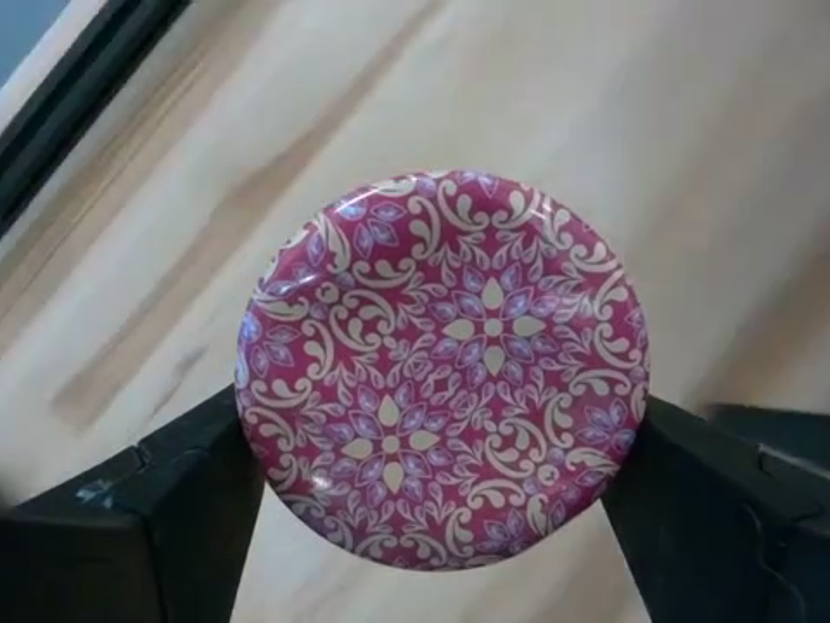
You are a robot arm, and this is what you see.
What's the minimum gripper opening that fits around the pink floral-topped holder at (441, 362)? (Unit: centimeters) roughly 5.7 centimeters
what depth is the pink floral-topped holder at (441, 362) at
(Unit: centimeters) roughly 7.8 centimeters
